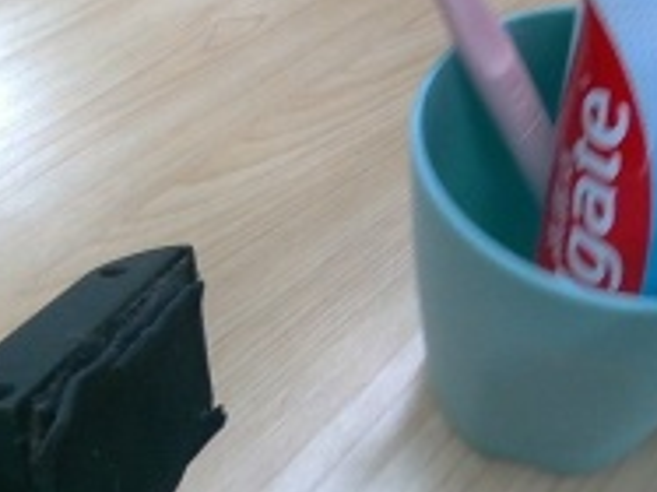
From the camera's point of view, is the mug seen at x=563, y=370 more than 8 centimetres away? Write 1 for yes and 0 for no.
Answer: 1
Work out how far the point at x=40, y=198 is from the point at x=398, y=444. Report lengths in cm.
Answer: Around 15.2 centimetres
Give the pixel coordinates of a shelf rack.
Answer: This photo doesn't show any shelf rack.
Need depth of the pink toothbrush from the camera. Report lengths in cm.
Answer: Around 15.8 centimetres
